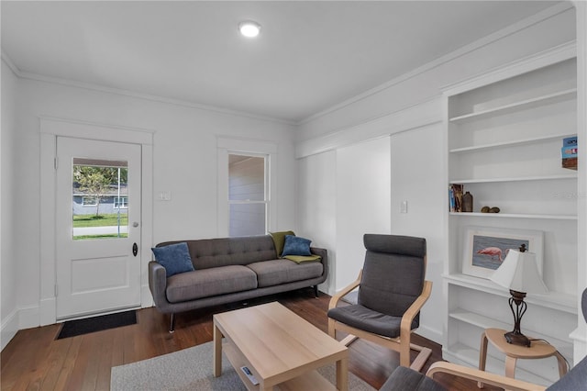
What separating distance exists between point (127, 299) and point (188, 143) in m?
2.09

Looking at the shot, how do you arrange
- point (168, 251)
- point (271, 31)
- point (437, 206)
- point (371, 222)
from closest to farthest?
point (271, 31) < point (437, 206) < point (168, 251) < point (371, 222)

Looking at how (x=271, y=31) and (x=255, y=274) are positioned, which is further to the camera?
(x=255, y=274)

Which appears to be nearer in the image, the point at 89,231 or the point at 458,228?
the point at 458,228

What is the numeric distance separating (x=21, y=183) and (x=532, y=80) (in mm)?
4714

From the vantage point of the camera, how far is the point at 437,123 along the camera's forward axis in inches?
107

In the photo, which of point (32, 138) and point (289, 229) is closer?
point (32, 138)

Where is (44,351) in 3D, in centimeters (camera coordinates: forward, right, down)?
(253, -217, 136)

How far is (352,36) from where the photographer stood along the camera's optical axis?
2.35m

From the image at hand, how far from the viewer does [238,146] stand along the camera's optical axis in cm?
431

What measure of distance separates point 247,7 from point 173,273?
8.87 feet

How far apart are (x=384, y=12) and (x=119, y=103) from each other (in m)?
3.10

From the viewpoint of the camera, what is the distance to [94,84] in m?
3.32

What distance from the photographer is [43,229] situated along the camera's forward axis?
10.2 ft

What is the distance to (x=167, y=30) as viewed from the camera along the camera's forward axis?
7.43 ft

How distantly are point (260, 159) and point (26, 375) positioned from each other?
350 centimetres

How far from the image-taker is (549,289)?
2.02 m

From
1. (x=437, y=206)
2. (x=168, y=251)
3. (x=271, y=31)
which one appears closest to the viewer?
(x=271, y=31)

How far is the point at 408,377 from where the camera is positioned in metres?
1.47

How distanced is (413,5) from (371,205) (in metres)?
2.79

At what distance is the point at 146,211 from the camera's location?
3.62m

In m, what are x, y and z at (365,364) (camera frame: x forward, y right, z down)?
(2.33, 0.58, 1.36)

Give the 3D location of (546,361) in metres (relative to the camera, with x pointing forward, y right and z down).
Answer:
(2.00, 1.75, 1.14)
